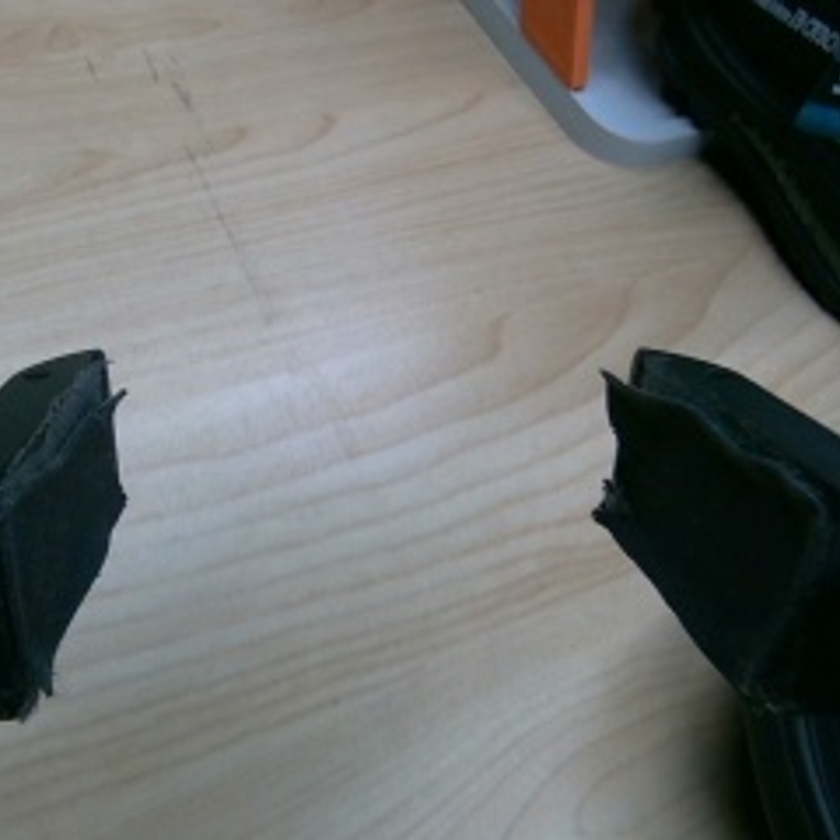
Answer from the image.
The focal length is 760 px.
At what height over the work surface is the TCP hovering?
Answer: About 8.8 centimeters.
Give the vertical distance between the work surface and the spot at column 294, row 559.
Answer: About 0.0 centimeters.
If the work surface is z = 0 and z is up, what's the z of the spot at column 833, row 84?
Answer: About 5.2 centimeters.
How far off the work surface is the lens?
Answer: About 17.7 centimeters.
